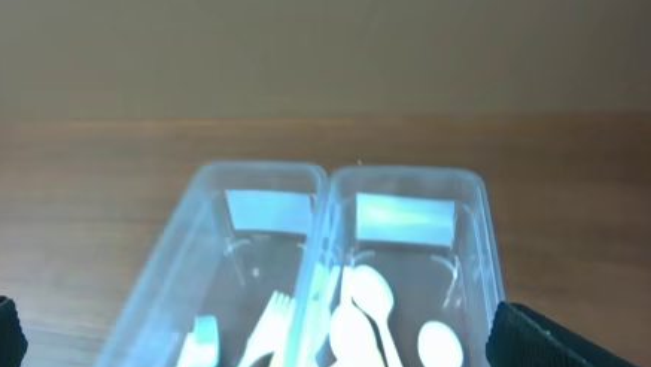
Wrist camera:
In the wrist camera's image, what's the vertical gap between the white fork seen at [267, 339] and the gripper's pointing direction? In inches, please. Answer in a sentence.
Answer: Aligning the fingers with the white fork seen at [267, 339], as seen in the wrist camera, takes a vertical move of 10.3 in down.
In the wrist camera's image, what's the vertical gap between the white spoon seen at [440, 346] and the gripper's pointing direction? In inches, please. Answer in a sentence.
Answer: Aligning the fingers with the white spoon seen at [440, 346], as seen in the wrist camera, takes a vertical move of 9.4 in down.
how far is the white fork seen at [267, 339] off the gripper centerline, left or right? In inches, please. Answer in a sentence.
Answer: Measured left/right from the fingertips, the white fork seen at [267, 339] sits 0.4 in right.
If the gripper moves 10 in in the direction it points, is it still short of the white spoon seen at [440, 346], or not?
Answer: nope
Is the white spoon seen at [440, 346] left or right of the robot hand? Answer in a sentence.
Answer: From the hand's current position, the white spoon seen at [440, 346] is to the right.
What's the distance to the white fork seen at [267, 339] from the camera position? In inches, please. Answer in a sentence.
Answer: The white fork seen at [267, 339] appears at a camera distance of 16.9 in.
